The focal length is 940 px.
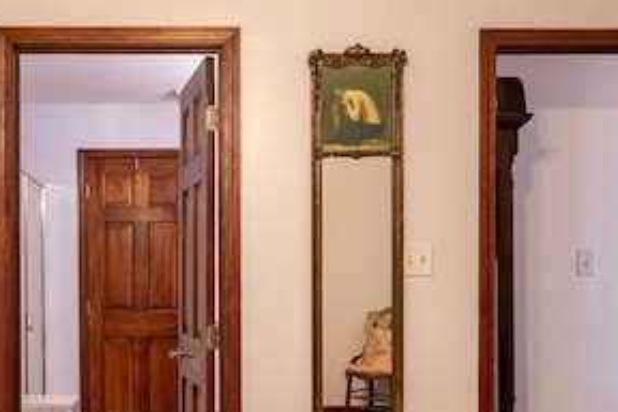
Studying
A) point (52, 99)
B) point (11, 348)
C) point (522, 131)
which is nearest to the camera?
point (11, 348)

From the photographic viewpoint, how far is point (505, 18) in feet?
11.3

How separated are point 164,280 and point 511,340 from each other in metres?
3.19

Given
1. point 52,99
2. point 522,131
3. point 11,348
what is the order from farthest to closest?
1. point 52,99
2. point 522,131
3. point 11,348

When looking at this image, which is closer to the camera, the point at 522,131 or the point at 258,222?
the point at 258,222

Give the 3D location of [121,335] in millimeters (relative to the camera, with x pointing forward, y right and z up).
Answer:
(6441, -1310, -904)

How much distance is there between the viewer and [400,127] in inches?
132

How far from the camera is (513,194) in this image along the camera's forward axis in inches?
171

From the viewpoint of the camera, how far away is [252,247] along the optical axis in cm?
328

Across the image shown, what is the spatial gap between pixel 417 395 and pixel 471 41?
1253 mm

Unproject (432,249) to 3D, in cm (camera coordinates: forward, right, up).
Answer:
(335, 43, -16)

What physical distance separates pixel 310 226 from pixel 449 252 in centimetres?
50

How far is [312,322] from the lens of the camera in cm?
327

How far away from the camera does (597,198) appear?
14.7 ft

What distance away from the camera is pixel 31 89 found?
18.6ft

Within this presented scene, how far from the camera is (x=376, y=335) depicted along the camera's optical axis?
10.8ft

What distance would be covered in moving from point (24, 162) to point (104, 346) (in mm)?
1383

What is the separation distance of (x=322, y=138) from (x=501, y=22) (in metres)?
0.75

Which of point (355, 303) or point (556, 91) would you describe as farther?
point (556, 91)

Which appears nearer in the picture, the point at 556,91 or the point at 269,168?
the point at 269,168

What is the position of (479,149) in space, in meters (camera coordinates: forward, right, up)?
(3.39, 0.59, 0.19)

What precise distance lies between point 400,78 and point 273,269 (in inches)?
31.2

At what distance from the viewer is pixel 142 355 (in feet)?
21.1
